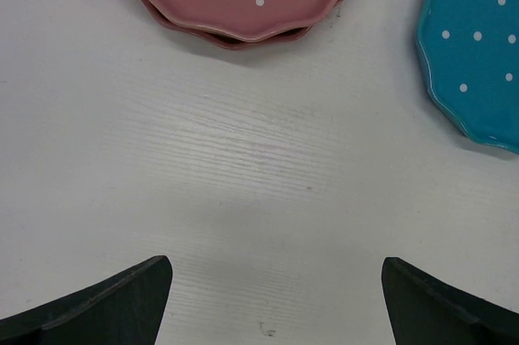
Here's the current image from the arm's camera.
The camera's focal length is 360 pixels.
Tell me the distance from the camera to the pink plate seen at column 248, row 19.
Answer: 10 inches
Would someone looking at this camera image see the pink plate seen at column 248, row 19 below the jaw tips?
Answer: no
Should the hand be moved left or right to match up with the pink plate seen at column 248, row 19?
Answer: left
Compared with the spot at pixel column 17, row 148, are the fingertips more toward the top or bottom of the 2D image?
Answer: bottom
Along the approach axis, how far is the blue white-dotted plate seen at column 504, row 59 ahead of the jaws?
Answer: 9 inches
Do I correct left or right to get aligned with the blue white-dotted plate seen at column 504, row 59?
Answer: right
